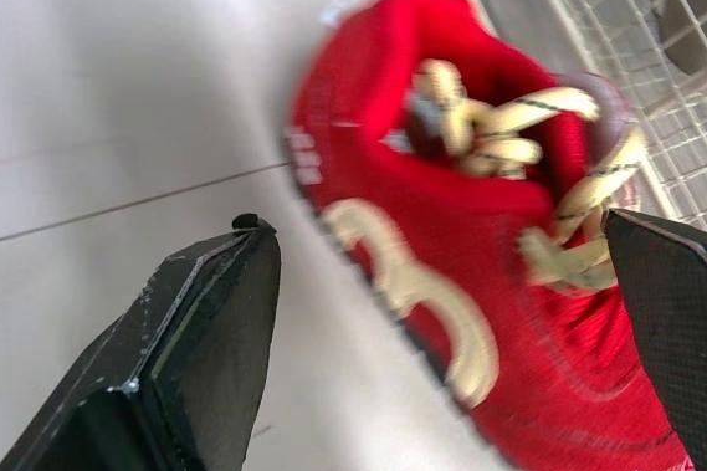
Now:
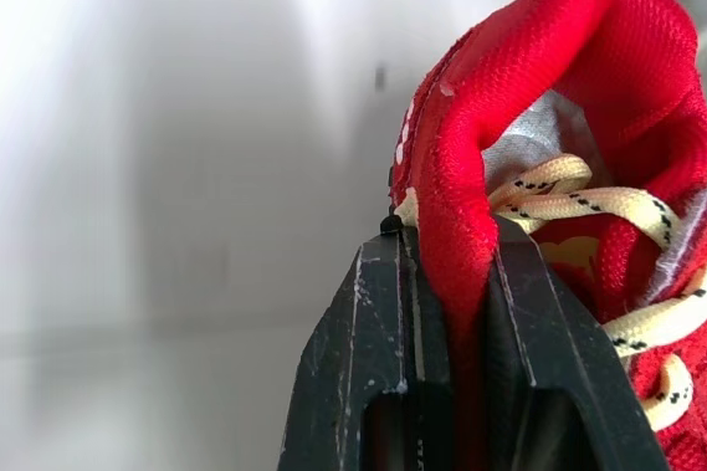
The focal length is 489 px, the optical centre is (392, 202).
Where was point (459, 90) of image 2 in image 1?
moved
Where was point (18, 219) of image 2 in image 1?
out of view
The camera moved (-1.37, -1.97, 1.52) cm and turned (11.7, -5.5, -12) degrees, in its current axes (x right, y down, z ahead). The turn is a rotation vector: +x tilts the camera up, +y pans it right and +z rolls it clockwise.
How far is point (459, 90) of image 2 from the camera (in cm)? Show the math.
Match in image 1: it moved, so can't triangulate
Depth by eye ≈ 8.0 cm
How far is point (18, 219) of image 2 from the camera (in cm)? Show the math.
Match in image 1: out of view, so can't triangulate
Depth by eye ≈ 11.2 cm
